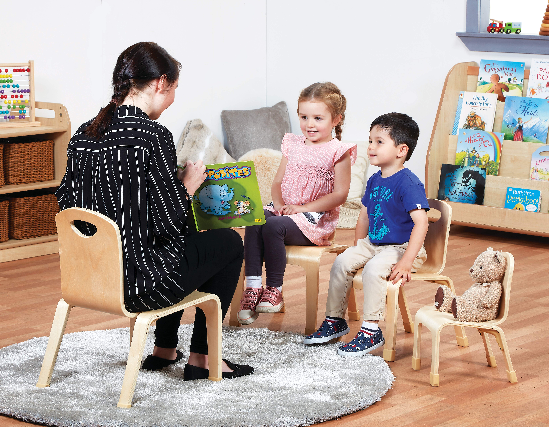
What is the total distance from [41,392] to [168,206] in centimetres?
68

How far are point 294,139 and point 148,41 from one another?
97.6 inches

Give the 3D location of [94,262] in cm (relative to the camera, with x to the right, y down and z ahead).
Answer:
(-44, 12, 322)

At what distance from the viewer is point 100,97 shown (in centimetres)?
783

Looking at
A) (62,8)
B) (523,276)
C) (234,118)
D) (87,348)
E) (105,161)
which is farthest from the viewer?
(234,118)

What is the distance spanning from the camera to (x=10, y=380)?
365 centimetres

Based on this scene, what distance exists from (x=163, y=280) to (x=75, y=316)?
1.81 m

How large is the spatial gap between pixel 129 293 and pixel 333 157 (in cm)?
171

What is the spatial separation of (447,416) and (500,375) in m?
0.60

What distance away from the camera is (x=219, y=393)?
11.5ft

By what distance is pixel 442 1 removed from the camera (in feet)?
27.1

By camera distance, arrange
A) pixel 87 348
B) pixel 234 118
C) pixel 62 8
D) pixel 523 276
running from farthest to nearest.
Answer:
1. pixel 234 118
2. pixel 62 8
3. pixel 523 276
4. pixel 87 348

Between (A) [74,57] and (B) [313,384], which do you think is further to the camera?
(A) [74,57]

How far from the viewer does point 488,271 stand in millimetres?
3738

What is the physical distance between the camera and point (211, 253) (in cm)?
352

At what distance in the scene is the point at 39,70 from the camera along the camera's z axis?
7268mm

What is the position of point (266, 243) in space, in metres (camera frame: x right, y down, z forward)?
(-0.03, 0.11, 4.54)

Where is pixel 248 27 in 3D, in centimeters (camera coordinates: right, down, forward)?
(-20, -138, 977)

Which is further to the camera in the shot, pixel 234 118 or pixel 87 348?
pixel 234 118

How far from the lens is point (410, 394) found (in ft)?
11.8

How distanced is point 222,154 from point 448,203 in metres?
2.26

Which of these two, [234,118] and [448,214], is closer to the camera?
[448,214]

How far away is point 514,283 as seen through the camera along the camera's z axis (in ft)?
19.4
